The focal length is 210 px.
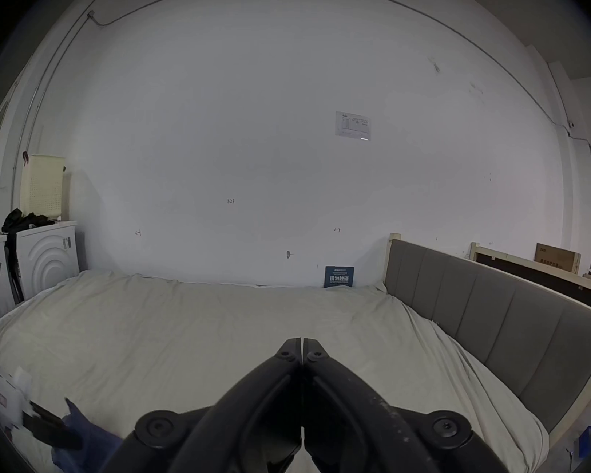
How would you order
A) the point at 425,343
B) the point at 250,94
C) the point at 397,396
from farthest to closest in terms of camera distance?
1. the point at 250,94
2. the point at 425,343
3. the point at 397,396

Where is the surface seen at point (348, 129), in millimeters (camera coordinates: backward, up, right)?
(-1108, 645, 304)

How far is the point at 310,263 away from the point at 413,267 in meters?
0.574

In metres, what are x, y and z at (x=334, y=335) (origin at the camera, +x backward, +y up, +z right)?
(-0.641, -0.337, 0.133)

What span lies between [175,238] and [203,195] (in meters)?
0.310

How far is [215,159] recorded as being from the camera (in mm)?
1084

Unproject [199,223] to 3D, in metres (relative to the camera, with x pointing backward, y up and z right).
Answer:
(-1.117, 0.079, -0.555)

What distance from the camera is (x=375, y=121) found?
1.109m

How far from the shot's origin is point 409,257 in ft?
2.960

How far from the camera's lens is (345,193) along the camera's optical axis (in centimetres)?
115.3

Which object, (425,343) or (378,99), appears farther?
(378,99)

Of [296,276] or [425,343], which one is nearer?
[425,343]

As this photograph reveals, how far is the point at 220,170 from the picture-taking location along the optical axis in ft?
3.585

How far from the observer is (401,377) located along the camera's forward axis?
0.414m

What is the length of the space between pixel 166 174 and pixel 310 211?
0.900 metres

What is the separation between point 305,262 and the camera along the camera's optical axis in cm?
118.3

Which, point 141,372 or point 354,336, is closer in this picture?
point 141,372

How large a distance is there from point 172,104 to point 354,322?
159.0 centimetres

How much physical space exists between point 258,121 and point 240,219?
0.582m

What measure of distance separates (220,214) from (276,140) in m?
0.522

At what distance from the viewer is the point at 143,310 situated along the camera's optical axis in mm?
664

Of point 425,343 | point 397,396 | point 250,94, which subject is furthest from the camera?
point 250,94

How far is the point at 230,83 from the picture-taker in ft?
3.362
